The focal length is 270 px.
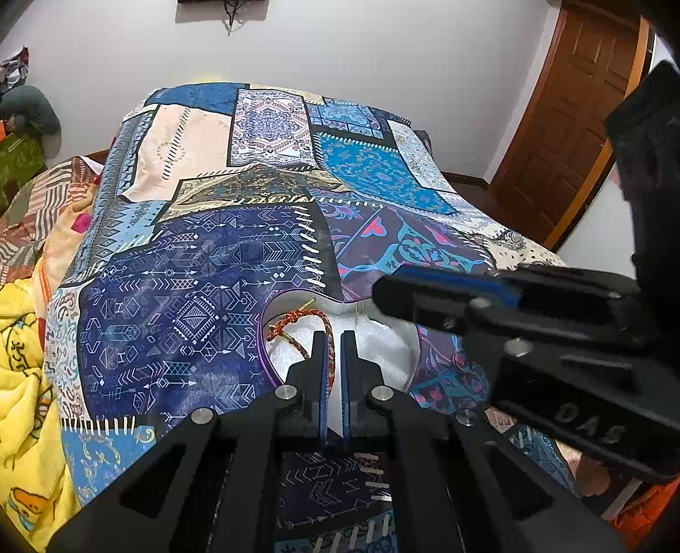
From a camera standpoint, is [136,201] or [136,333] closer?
[136,333]

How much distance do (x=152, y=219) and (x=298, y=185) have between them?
0.17m

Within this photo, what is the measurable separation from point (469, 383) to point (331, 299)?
13.5cm

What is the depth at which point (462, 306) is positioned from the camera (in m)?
0.09

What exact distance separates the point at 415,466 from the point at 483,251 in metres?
0.29

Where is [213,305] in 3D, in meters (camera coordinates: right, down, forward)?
(-0.086, 0.020, 0.169)

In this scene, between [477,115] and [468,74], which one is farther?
[477,115]

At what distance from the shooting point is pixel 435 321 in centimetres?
9.2

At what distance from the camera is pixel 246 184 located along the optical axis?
314 millimetres

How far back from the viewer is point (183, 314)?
0.518ft

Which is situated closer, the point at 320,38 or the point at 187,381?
the point at 187,381

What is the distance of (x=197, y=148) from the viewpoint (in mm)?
394

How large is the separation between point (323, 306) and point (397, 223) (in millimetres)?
140

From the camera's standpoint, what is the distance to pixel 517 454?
48 millimetres

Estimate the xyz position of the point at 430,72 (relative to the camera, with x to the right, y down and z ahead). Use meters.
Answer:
(0.529, -1.170, 1.172)

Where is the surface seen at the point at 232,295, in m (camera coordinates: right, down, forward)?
(-0.075, 0.014, 0.179)

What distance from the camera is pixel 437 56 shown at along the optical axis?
42.95 inches

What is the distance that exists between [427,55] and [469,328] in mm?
1658

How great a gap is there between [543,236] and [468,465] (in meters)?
2.07

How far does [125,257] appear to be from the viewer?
0.557 feet

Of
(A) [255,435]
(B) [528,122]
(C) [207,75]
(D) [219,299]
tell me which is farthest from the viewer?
(B) [528,122]

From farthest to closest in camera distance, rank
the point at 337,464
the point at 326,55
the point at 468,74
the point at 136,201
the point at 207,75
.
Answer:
the point at 468,74 > the point at 326,55 > the point at 207,75 > the point at 136,201 > the point at 337,464

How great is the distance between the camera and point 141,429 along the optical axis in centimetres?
10.9
